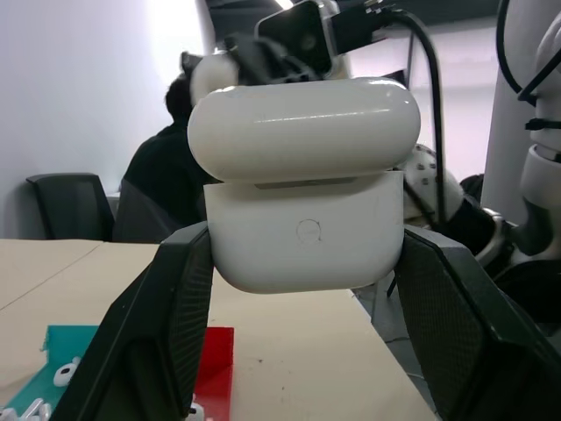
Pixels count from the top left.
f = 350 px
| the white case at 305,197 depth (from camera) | 3.3 in |
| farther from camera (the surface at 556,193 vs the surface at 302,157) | The surface at 556,193 |
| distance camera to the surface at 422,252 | 3.2 in |
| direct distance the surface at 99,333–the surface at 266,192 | 1.8 in |
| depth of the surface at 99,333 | 2.4 in |
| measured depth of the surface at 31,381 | 10.6 in |
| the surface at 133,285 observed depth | 2.7 in |
